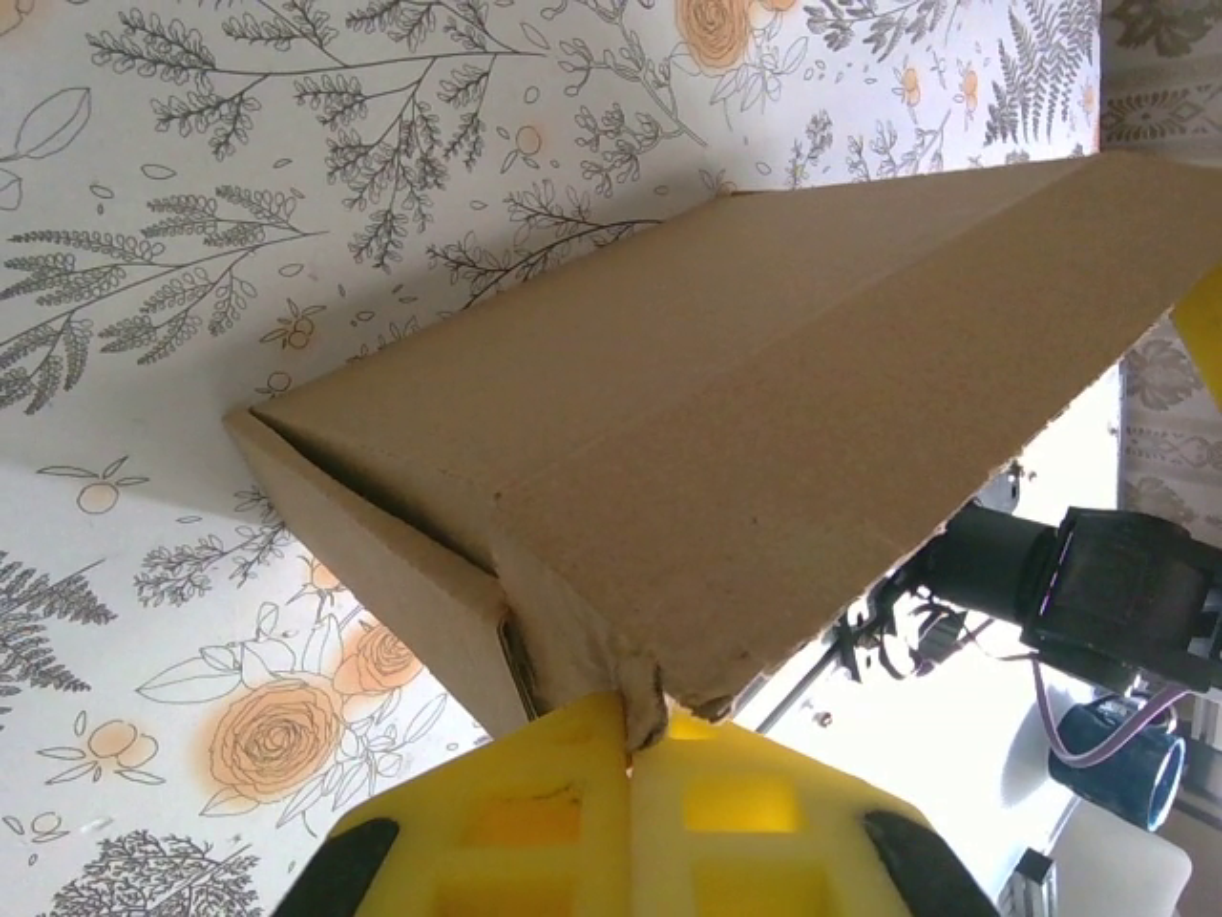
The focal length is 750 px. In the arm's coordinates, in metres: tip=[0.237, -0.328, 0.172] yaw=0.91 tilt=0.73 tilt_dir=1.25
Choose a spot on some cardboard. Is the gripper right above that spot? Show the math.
Cardboard: at (659, 457)
Spot straight below the gripper: (527, 662)
Gap right in the picture ≈ 0.010 m
Gap up in the picture ≈ 0.033 m
Picture right, in the arm's axes = (cos(yaw), sin(yaw)) = (cos(0.91), sin(0.91)) = (0.614, 0.790)
Picture up, in the arm's axes = (-sin(yaw), cos(yaw)) = (-0.790, 0.614)
Move = gap right × picture right + gap up × picture up = 0.010 × (0.614, 0.790) + 0.033 × (-0.790, 0.614) = (-0.020, 0.028) m
New position = tip + move = (0.237, -0.328) + (-0.020, 0.028) = (0.217, -0.300) m
Length of the move = √((-0.020)² + 0.028²) = 0.034 m
Lined up (within 0.02 m)? 0.034 ≥ 0.02, so no
